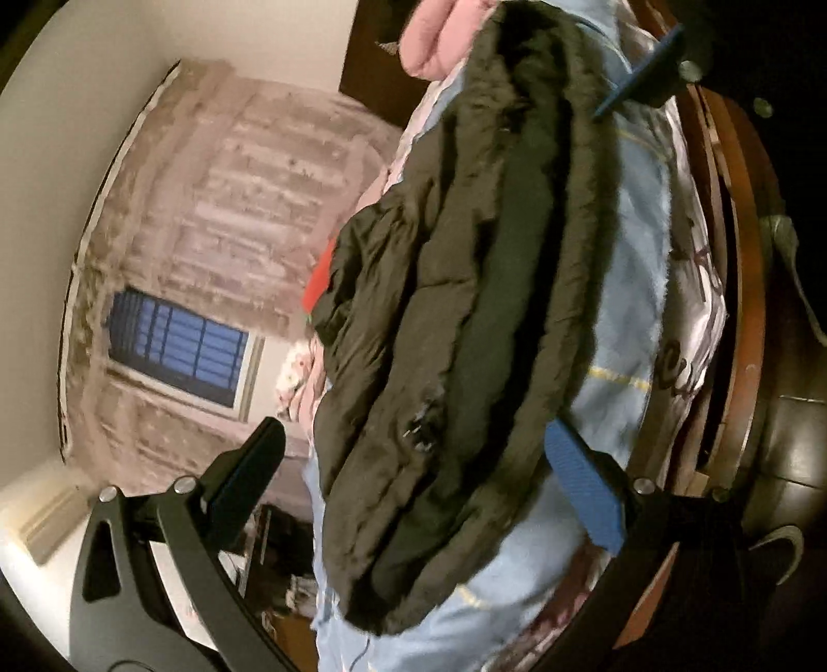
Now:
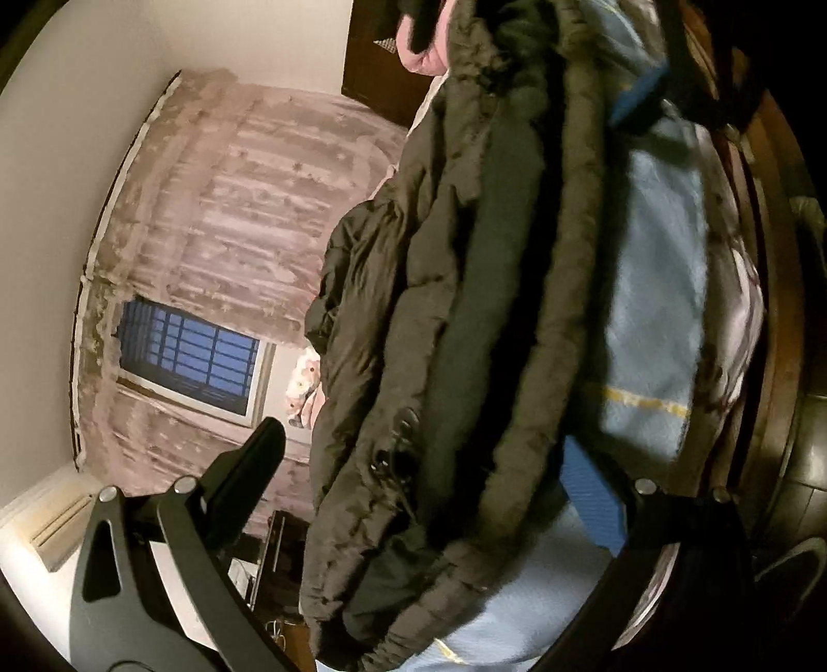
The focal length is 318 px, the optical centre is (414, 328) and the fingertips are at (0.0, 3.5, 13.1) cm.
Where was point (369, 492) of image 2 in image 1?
[396, 459]
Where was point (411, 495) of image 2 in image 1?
[435, 458]
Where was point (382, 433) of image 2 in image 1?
[406, 407]
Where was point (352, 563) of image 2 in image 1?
[383, 521]
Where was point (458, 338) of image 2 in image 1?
[482, 328]
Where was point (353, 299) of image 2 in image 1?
[367, 295]
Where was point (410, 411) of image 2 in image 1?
[435, 386]
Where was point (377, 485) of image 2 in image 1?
[401, 452]
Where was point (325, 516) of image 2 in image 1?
[346, 488]
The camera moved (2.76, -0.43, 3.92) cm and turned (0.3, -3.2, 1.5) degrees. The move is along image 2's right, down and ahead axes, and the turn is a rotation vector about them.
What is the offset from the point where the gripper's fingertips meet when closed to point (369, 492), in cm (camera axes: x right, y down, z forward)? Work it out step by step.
Same point in image 1: (396, 459)
Lens distortion: too large to triangulate
Depth by eye ≈ 15.9 cm
Right of the camera ≈ -2.5 cm
Down from the camera ≈ 9.1 cm
Offset = (right, down, depth) - fingertips = (-2.5, 9.1, 15.9) - (0.0, 3.5, 13.1) = (-2.5, 5.6, 2.8) cm
Is that point where the fingertips would close? no
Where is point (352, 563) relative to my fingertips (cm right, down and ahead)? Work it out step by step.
Same point in image 1: (383, 521)
Lens distortion: too large to triangulate
Depth by eye ≈ 13.2 cm
Right of the camera ≈ -3.2 cm
Down from the camera ≈ 12.4 cm
Offset = (right, down, depth) - fingertips = (-3.2, 12.4, 13.2) - (0.0, 3.5, 13.1) = (-3.2, 8.9, 0.1) cm
Is that point where the fingertips would close? no
